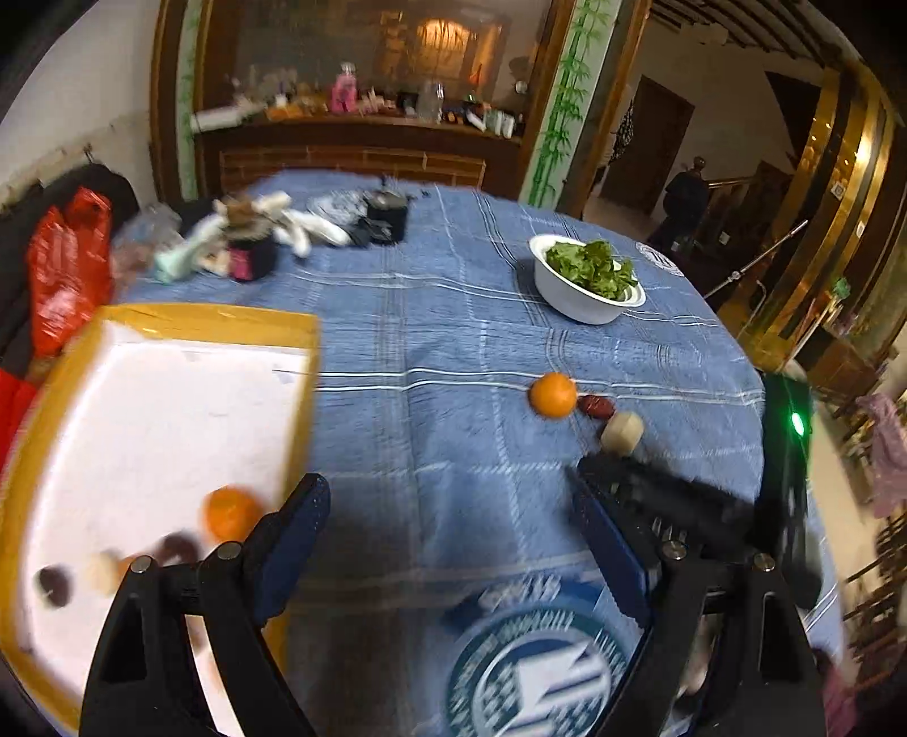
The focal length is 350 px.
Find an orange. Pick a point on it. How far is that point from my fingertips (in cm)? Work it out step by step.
Where the fingertips would meet: pixel (451, 472), depth ≈ 13.1 cm
Orange: pixel (552, 395), depth ≈ 25.5 cm
Forward = object depth - fingertip depth = 25.5 - 13.1 = 12.4 cm
Right of the fingertips ≈ 7.6 cm
Down from the fingertips ≈ -2.4 cm
Distance = √(forward² + right² + down²) = √(12.4² + 7.6² + (-2.4)²) = 14.7 cm
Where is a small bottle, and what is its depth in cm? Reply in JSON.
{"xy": [344, 103], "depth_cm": 83.0}
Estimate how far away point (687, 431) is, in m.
0.292
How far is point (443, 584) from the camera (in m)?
0.170
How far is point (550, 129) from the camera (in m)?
1.015
